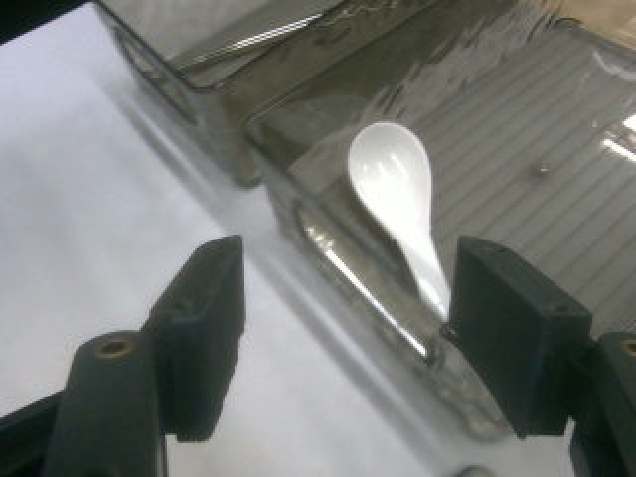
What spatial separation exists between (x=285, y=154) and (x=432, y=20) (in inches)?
4.00

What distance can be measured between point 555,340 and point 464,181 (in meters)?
0.183

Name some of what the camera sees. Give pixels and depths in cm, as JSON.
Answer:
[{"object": "white spoon", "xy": [398, 195], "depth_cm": 22.5}]

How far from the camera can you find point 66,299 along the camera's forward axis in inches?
9.17

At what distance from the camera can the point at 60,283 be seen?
23.9cm

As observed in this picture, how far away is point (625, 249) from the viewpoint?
21.2 cm

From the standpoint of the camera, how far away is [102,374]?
0.196 ft

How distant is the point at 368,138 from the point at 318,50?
5.1cm

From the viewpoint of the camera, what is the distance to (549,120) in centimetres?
25.9

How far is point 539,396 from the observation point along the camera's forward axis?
74 millimetres

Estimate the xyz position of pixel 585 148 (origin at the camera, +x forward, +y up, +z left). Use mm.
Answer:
(246, 51, -151)

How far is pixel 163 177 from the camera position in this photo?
27.1 centimetres

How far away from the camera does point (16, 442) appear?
60 mm

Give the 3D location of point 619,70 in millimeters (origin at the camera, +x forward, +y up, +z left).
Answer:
(274, 106, -189)

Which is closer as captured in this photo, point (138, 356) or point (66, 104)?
point (138, 356)

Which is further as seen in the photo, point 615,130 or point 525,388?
point 615,130

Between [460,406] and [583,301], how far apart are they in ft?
0.273
